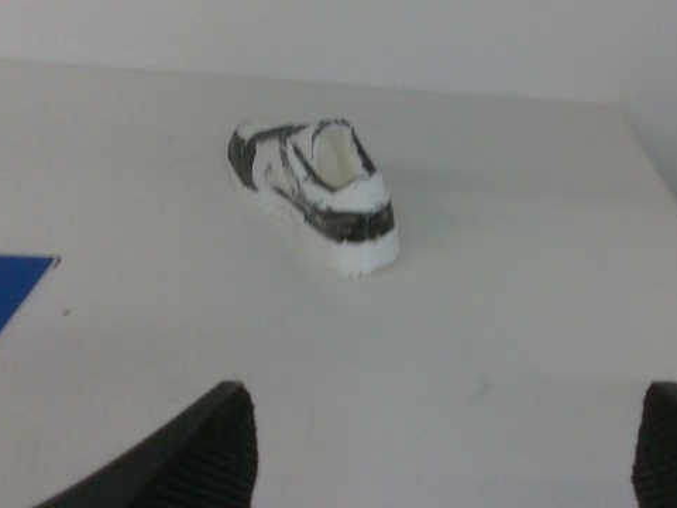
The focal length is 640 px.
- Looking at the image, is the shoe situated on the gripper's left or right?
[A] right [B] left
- B
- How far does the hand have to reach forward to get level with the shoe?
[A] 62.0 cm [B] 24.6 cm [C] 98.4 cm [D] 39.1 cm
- B
